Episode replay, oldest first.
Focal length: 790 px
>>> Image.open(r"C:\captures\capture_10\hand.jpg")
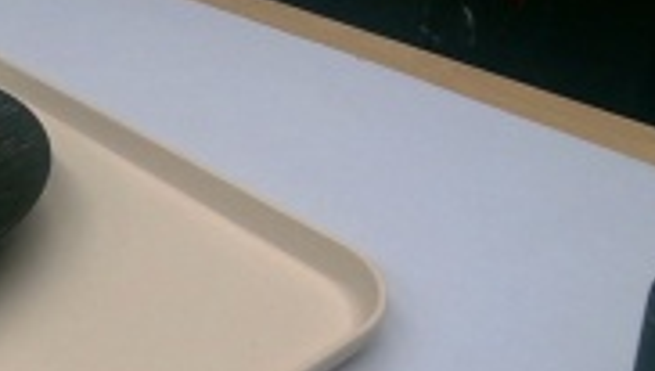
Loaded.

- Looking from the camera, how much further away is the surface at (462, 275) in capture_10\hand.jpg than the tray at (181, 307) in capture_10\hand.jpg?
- ~4.7 cm
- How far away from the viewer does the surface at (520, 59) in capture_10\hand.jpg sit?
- ~194.6 cm
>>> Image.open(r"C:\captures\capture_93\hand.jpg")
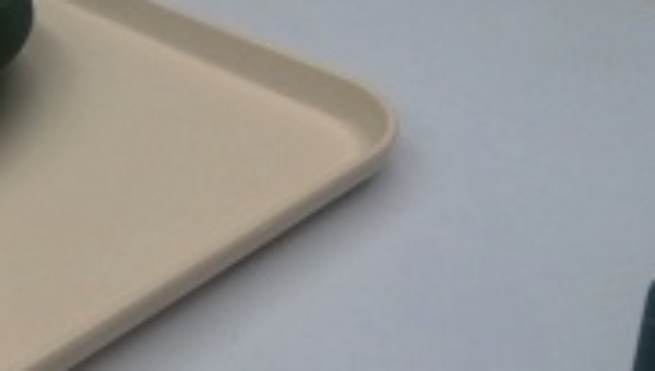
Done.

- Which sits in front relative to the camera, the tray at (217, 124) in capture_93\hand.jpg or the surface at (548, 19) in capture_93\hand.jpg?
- The tray at (217, 124) in capture_93\hand.jpg
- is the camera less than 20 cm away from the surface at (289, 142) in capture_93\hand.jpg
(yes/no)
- No
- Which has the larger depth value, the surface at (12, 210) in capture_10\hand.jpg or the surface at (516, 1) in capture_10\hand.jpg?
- The surface at (516, 1) in capture_10\hand.jpg
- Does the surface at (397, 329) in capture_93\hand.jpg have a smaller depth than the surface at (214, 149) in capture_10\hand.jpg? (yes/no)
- Yes
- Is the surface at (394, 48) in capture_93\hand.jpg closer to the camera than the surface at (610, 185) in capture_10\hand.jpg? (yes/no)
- Yes
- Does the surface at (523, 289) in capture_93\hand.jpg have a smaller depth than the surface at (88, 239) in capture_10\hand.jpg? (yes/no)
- Yes
